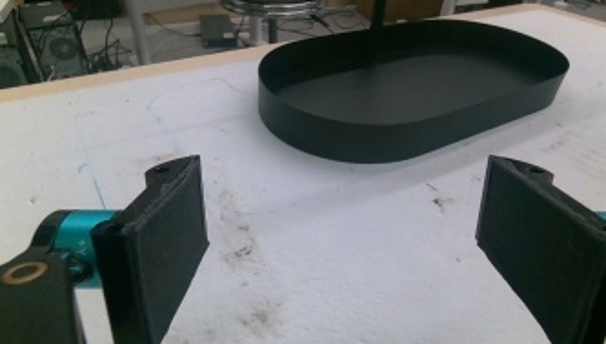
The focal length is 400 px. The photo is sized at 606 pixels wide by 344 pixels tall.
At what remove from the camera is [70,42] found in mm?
1391

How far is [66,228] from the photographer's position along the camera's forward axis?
77 millimetres

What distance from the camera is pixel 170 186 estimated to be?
8.5 centimetres

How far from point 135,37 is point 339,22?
4.400 feet

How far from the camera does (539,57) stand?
389 millimetres

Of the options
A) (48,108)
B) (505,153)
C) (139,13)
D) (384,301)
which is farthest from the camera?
(139,13)

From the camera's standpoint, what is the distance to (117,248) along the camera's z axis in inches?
2.71

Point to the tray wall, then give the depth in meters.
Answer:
[359,137], 0.256 meters

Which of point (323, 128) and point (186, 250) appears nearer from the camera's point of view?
point (186, 250)

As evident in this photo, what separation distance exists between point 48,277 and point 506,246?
0.094 m

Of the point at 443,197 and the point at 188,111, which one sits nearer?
the point at 443,197

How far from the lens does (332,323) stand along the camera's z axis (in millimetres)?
173

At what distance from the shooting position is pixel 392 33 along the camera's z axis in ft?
1.323

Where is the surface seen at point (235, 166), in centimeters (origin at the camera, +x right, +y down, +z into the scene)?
(-4.4, -0.4, 26.2)

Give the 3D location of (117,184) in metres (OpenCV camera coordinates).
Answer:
(-0.113, 0.008, 0.242)

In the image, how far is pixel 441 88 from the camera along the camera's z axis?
0.369 metres

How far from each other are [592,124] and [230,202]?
322 mm

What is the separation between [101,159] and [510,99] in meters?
0.301
